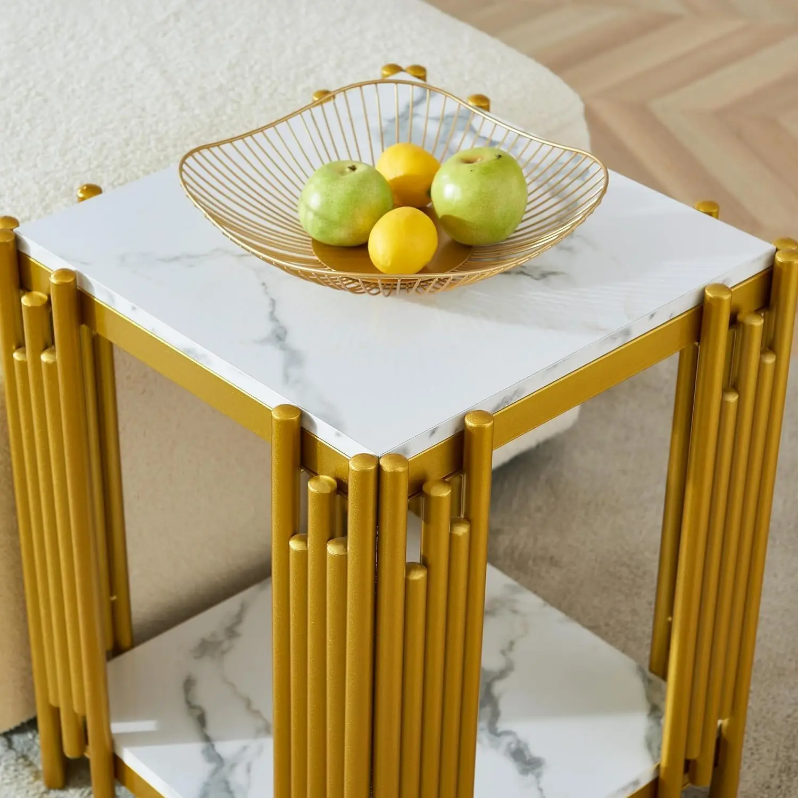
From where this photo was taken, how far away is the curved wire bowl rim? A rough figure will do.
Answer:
1.4 metres
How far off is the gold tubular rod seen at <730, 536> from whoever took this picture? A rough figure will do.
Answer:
1.6 metres
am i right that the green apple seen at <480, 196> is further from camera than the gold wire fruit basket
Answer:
no
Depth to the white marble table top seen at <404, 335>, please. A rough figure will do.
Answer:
1.4 metres
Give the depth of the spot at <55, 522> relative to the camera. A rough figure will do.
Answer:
1.6 metres
